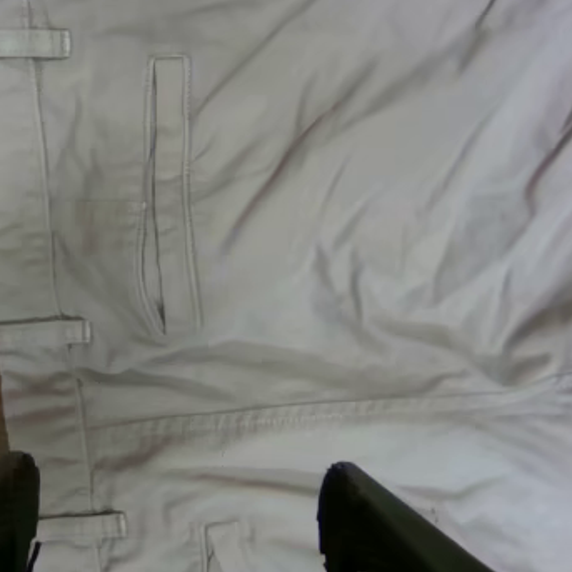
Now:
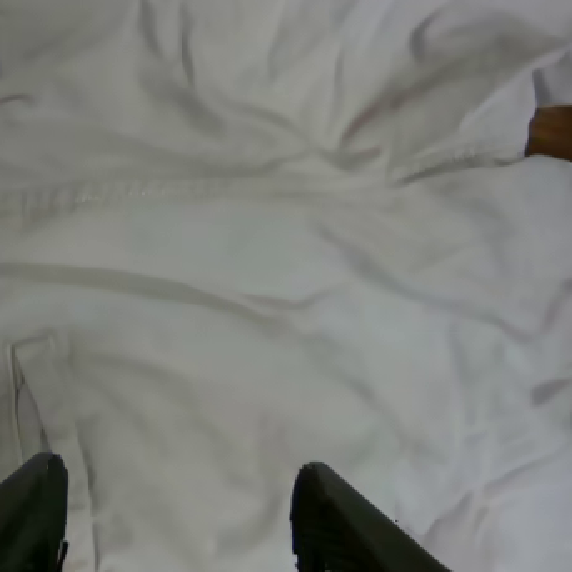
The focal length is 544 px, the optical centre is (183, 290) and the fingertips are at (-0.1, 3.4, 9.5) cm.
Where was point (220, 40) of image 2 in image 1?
[387, 272]
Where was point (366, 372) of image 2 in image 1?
[527, 557]
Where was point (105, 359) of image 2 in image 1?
[279, 541]
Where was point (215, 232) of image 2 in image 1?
[377, 441]
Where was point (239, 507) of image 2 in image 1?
out of view
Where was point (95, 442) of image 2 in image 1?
out of view
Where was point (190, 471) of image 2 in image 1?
out of view
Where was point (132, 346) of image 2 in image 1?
[302, 532]
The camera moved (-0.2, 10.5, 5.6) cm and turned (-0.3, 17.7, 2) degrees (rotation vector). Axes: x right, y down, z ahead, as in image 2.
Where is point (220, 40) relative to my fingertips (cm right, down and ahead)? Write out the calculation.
In image 1: (387, 272)
Lens distortion: small
With the camera's turn undone = (387, 272) rotated by (0.3, -17.7, -2) degrees = (209, 267)
Parallax in y = 267 - 40 = 227 px
Pixels from centre = 267 - 290 = -23 px
Depth = (focal length * move down - pixels from centre * move ahead) / parallax = (544 * 10.5 - (-23) * 5.6) / 227 = (5712 - (-128.8)) / 227 = 5840.8 / 227 = 25.7 cm
Right of the camera = (x - centre x) * depth / focal length = (220 - 183) * 25.7 / 544 = 1.7 cm
Down from the camera = (y - centre y) * depth / focal length = (40 - 290) * 25.7 / 544 = -11.8 cm
Offset = (right, down, depth) - fingertips = (1.7, -11.8, 25.7) - (-0.1, 3.4, 9.5) = (1.8, -15.2, 16.2) cm
Would the fingertips close on that exact spot? no
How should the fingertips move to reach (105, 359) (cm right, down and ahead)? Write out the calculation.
In image 1: (279, 541)
Lens distortion: small
With the camera's turn undone = (279, 541) rotated by (0.3, -17.7, -2) degrees = (118, 535)
Parallax in y = 535 - 359 = 176 px
Pixels from centre = 535 - 290 = 245 px
Depth = (focal length * move down - pixels from centre * move ahead) / parallax = (544 * 10.5 - 245 * 5.6) / 176 = (5712 - 1372) / 176 = 4340 / 176 = 24.7 cm
Right of the camera = (x - centre x) * depth / focal length = (105 - 183) * 24.7 / 544 = -3.5 cm
Down from the camera = (y - centre y) * depth / focal length = (359 - 290) * 24.7 / 544 = 3.1 cm
Offset = (right, down, depth) - fingertips = (-3.5, 3.1, 24.7) - (-0.1, 3.4, 9.5) = (-3.4, -0.3, 15.2) cm
Would the fingertips close on that exact spot? no
